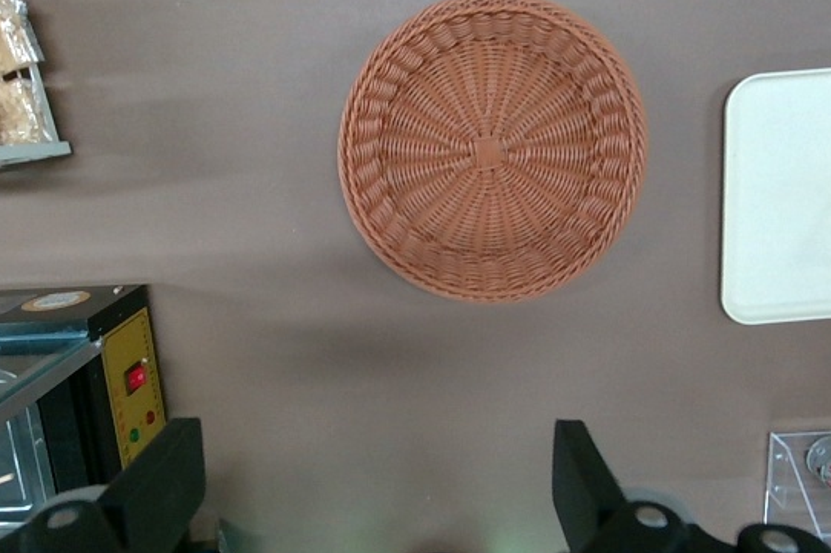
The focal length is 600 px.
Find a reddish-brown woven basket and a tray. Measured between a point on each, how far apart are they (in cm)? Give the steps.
Reddish-brown woven basket: pixel (492, 138), depth ≈ 60.5 cm
Tray: pixel (802, 129), depth ≈ 60.7 cm
Gap across the image ≈ 31.9 cm
Depth gap = 60.7 − 60.5 = 0.2 cm
Distance = √(gap across the image² + depth gap²) = √(31.9² + 0.2²) = 31.9 cm
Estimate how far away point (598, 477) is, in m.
0.12
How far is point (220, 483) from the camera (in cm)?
70.7
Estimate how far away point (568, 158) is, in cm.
60.6
